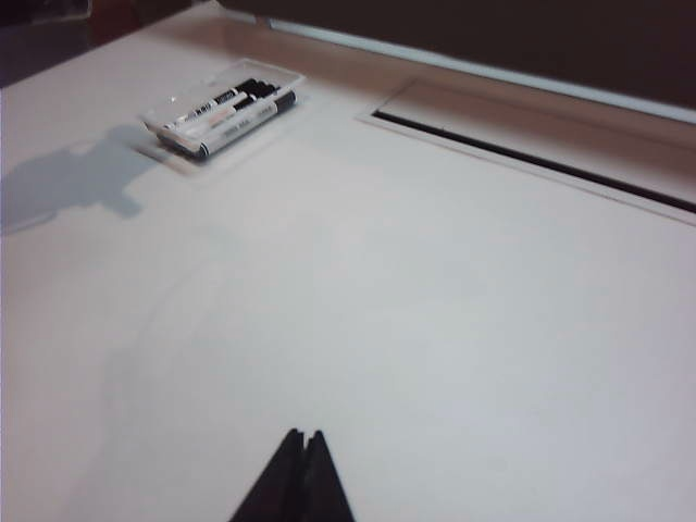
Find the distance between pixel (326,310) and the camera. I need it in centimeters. In this image, the depth of pixel (326,310) is roughly 35.9 cm.
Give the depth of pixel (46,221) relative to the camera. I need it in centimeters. Pixel (46,221) lies at roughly 46.8 cm from the camera.
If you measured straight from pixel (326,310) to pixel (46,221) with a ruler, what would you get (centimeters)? The segment joining pixel (326,310) and pixel (46,221) has a length of 30.0 cm.
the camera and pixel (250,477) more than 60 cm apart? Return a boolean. False
